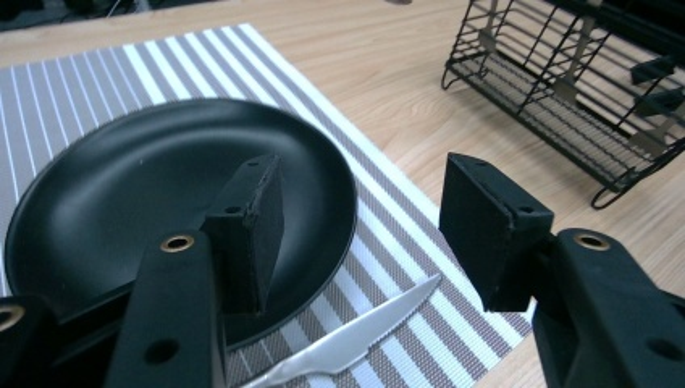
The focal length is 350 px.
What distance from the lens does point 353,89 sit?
374mm

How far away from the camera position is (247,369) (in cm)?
19.0

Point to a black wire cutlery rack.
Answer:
(584, 89)

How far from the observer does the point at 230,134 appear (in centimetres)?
29.7

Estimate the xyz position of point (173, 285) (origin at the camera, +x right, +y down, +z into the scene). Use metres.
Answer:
(-0.029, 0.016, 0.061)

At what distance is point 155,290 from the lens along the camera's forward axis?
0.060 meters

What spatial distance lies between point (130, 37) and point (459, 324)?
1.476 feet

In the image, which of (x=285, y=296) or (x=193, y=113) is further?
(x=193, y=113)

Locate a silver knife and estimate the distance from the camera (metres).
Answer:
[356, 338], 0.204 metres

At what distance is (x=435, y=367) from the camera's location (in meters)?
0.200

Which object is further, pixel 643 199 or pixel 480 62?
pixel 480 62

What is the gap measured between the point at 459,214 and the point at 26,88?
413 mm

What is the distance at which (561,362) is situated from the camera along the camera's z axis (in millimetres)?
66

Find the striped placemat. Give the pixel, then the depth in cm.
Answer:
(388, 235), 25.6 cm

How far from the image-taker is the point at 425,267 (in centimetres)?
24.1

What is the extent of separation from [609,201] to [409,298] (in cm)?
20.0

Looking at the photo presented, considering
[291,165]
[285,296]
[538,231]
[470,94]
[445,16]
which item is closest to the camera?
[538,231]

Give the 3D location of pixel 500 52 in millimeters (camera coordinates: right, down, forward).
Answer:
(185, -164, 405)

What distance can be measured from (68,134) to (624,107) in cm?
56.8

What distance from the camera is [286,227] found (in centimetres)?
24.6

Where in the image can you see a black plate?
(147,201)
